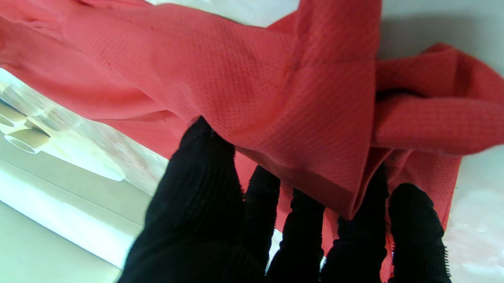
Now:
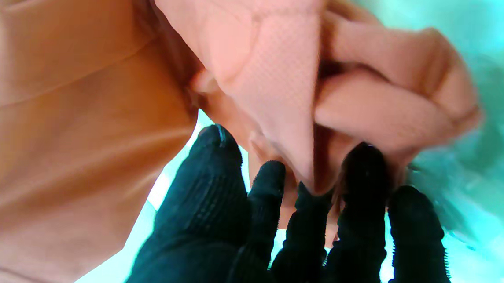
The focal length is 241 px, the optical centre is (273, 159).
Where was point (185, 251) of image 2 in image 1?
on the gripper
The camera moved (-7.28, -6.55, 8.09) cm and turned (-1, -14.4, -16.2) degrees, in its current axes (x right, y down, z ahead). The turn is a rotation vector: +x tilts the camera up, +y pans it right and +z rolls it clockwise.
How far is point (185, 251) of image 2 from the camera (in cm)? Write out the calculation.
In image 1: it moves with the camera, so can't triangulate
Depth ≈ 5.4 cm
